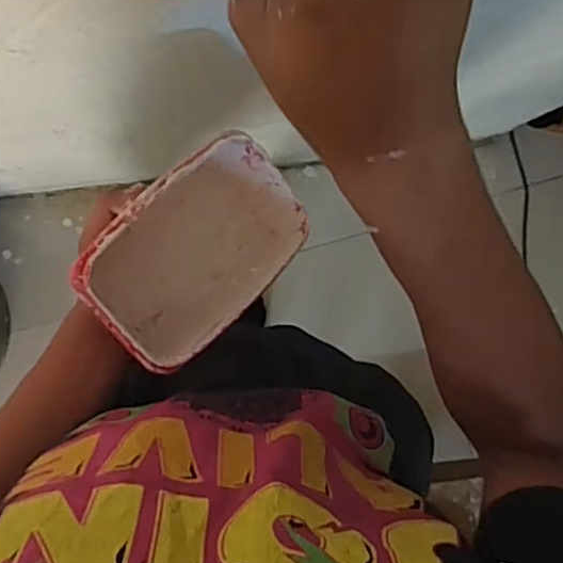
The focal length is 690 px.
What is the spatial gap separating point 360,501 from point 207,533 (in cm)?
9.5

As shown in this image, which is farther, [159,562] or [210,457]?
[210,457]

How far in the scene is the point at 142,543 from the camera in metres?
0.297

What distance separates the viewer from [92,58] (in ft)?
2.101

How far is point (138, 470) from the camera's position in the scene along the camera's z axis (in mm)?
356

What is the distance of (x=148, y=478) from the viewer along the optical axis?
0.352 metres

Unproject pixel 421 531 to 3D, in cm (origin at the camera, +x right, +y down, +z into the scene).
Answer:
(7.1, 12.7, 34.7)

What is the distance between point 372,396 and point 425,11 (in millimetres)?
402

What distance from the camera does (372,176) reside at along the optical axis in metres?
0.282

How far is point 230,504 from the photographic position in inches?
13.46

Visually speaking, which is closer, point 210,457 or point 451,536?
point 451,536

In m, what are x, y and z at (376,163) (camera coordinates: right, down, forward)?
(0.038, -0.047, 0.277)

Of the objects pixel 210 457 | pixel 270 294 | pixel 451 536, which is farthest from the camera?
pixel 270 294

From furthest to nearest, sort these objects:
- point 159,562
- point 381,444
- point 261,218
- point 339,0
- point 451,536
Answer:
point 261,218, point 381,444, point 451,536, point 159,562, point 339,0

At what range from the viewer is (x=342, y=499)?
1.205 feet

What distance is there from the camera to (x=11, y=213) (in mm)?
1512

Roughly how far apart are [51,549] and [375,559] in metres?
0.144

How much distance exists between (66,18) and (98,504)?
0.382 meters

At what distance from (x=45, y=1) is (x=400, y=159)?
34.4 cm

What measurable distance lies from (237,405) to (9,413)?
17.0cm

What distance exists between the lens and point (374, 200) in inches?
11.53

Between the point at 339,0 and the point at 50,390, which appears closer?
the point at 339,0

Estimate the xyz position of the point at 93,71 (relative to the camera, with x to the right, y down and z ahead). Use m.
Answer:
(-0.188, -0.209, 0.688)
